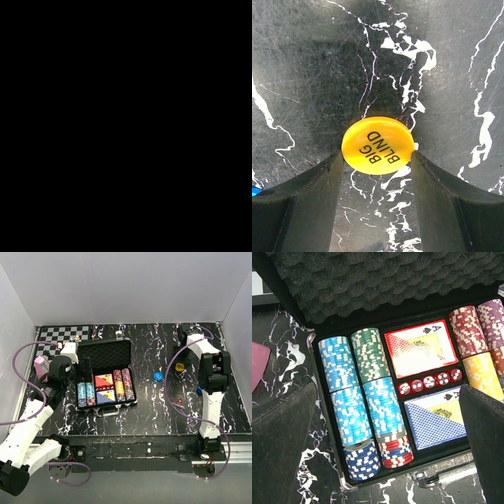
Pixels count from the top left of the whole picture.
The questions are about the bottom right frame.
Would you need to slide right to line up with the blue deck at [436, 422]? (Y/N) Y.
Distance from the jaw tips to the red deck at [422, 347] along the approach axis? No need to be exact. Roughly 16 cm.
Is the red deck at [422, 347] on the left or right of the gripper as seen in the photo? Right.
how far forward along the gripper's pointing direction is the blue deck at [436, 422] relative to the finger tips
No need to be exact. Roughly 6 cm.
